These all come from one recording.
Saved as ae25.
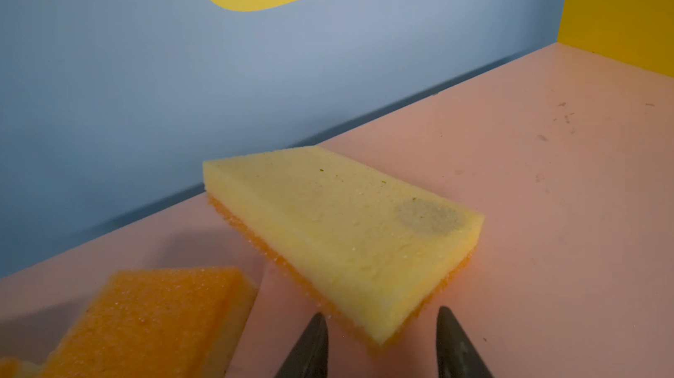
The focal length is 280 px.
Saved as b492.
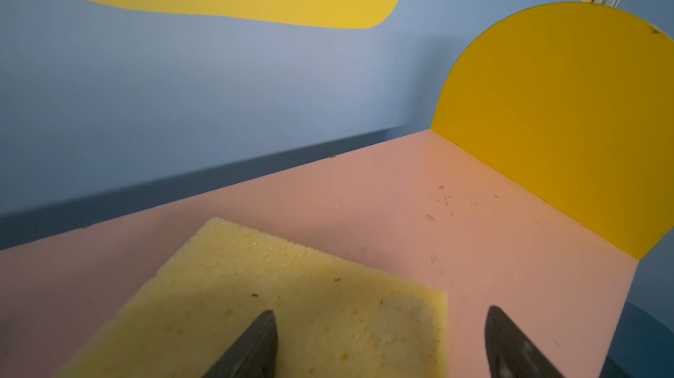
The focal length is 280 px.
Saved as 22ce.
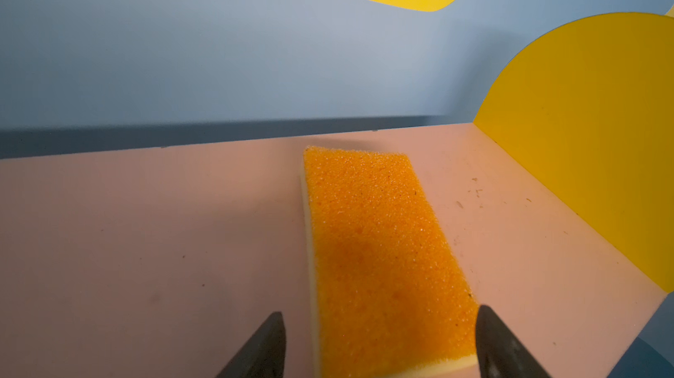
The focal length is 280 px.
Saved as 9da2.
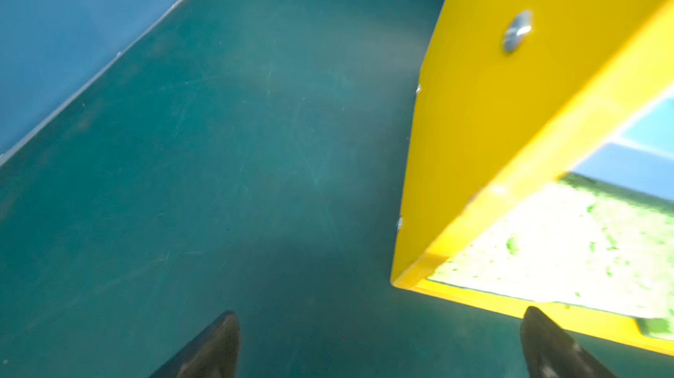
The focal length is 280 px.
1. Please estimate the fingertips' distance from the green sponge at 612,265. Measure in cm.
about 16.0 centimetres
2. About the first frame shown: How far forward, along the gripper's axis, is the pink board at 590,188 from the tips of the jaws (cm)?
about 6.4 centimetres
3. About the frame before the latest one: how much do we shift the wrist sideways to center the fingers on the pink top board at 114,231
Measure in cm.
11.5 centimetres to the left
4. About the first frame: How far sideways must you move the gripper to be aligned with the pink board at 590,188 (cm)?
11.4 centimetres to the right
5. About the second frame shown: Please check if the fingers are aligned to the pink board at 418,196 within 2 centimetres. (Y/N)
N
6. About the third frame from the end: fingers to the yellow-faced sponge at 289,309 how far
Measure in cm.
about 3.2 centimetres
